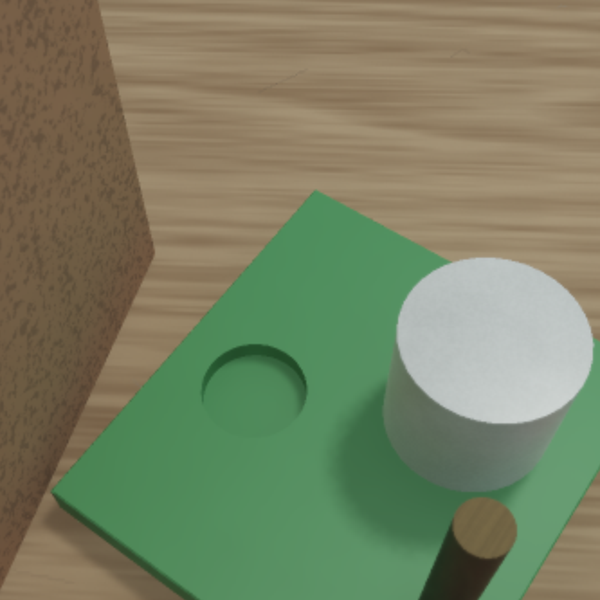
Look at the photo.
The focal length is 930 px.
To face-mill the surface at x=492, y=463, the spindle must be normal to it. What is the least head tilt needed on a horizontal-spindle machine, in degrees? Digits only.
0
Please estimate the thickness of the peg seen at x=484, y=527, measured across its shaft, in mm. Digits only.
11
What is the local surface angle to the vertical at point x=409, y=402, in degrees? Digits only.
0
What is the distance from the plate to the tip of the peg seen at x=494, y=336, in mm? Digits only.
40
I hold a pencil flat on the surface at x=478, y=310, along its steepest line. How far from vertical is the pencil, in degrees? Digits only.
90
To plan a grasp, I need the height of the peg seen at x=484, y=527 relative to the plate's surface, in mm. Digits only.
63
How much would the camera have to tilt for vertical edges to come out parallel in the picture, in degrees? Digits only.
57
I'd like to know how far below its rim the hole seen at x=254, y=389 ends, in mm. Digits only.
6
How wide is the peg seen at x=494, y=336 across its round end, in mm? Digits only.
43
